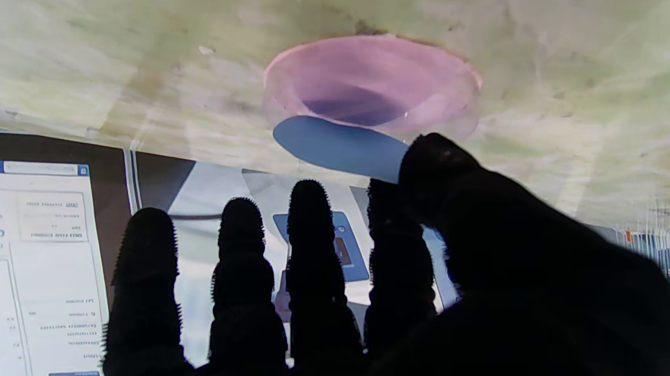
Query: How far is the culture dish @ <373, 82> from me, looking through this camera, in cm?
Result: 12.7 centimetres.
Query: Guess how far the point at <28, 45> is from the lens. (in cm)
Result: 12.0 centimetres.
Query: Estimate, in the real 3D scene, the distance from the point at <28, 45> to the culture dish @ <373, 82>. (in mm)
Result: 138 millimetres.
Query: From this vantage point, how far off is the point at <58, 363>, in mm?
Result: 324 millimetres.
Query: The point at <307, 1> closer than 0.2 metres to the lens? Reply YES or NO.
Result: YES.
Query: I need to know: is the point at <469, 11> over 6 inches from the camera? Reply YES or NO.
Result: NO.
